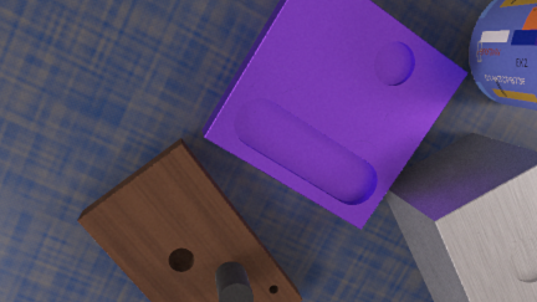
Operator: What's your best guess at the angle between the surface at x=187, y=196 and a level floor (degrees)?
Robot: 0 degrees
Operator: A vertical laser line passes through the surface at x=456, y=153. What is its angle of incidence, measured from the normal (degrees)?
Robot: 90 degrees
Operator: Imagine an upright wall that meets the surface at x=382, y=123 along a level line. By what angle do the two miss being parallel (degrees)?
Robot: 90 degrees
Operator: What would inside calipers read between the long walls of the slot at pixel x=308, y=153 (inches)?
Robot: 1 in
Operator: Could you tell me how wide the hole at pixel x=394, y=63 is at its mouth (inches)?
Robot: 1 in
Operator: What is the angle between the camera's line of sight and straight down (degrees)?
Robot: 15 degrees
